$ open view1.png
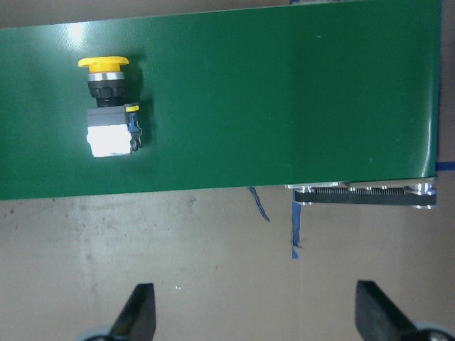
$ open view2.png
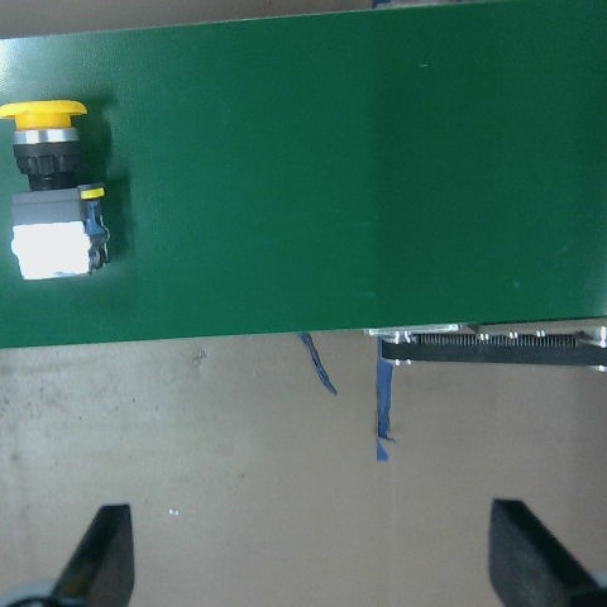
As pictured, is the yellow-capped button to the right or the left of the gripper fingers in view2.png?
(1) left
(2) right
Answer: 1
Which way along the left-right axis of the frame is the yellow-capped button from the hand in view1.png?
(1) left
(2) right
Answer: 1
